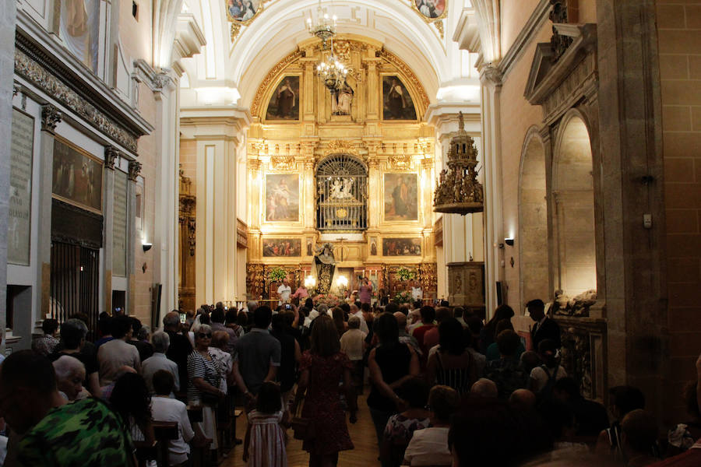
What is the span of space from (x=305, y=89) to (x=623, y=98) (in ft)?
77.3

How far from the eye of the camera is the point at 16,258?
9.28m

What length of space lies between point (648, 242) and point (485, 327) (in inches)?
81.1

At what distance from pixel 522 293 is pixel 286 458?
931 cm

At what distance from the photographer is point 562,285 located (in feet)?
37.7

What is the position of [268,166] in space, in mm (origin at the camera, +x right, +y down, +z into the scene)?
(-3439, -2820, 30375)

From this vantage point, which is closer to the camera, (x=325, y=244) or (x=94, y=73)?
(x=94, y=73)

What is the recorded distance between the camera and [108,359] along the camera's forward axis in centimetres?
627

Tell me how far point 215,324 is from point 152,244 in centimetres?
728

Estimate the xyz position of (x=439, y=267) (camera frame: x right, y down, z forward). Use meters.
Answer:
(3.55, 1.35, 28.91)

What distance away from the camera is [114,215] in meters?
13.5

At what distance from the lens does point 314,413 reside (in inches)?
233

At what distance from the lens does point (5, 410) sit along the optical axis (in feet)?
8.85

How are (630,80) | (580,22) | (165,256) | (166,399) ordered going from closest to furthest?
(166,399), (630,80), (580,22), (165,256)

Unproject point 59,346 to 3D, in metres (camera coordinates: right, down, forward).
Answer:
(-2.79, 1.09, 6.96)

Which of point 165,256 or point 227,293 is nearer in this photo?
point 165,256

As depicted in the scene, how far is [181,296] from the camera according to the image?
79.9ft

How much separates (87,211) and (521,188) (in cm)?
809

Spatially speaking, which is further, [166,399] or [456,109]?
[456,109]

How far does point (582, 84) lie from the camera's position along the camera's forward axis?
997cm

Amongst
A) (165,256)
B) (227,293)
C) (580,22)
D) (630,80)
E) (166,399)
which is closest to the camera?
(166,399)

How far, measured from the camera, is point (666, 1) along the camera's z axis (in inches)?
322

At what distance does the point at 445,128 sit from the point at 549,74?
574 inches
